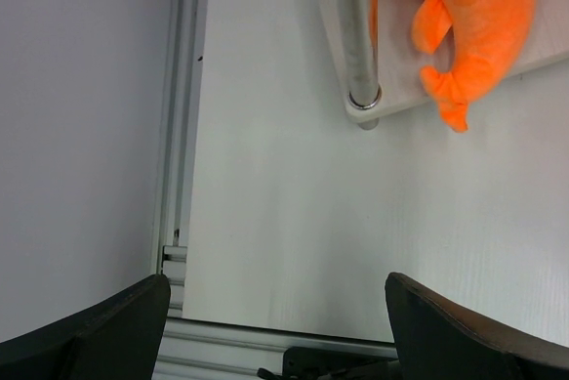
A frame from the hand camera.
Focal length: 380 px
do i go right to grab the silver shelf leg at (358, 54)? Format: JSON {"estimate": true}
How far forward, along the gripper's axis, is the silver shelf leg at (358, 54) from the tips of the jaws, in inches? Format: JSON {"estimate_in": 7.2}
